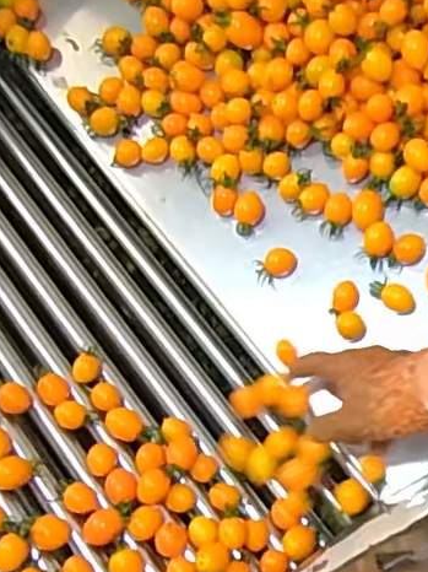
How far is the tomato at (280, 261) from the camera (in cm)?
64.6
